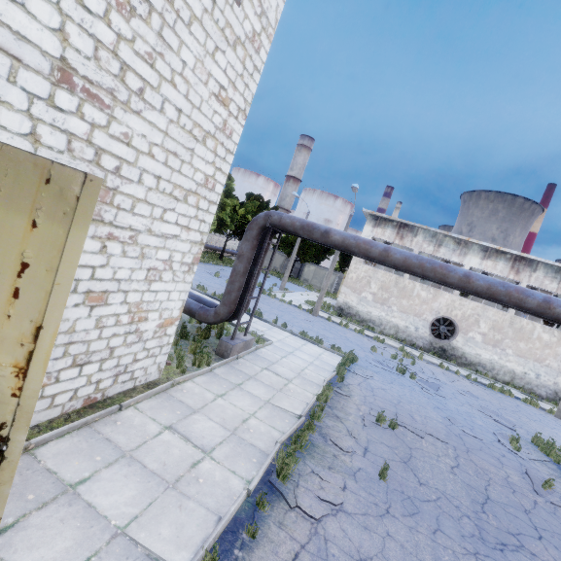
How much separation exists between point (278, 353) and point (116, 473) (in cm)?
863

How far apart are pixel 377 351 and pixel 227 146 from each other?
55.0 feet

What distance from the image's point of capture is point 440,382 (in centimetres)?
1805

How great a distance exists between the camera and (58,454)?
5002 mm

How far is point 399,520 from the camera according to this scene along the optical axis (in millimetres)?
6115

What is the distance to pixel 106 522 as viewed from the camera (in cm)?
425

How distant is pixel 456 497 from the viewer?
7519 mm

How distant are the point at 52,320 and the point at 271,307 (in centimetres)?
1979

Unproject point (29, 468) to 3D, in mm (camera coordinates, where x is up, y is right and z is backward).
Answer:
(-2726, -3644, -4625)

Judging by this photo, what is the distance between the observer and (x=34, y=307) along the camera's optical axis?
2672 mm

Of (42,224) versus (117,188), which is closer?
(42,224)

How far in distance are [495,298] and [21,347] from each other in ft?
31.5

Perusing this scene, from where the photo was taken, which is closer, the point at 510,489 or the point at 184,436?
the point at 184,436

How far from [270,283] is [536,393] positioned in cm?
2558

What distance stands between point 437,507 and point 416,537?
1.42 meters

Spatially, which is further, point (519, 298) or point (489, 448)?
point (489, 448)

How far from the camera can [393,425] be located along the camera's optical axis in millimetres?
9913

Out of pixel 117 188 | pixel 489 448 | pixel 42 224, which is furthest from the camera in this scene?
pixel 489 448

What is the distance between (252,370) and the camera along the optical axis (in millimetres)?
10601

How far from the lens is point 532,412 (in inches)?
730

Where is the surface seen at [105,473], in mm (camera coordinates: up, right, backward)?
(-3012, -2736, -4965)

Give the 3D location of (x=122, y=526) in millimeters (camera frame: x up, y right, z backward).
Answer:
(-3303, -2113, -4269)

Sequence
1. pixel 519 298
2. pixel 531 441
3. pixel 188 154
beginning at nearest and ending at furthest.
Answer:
pixel 188 154 → pixel 519 298 → pixel 531 441
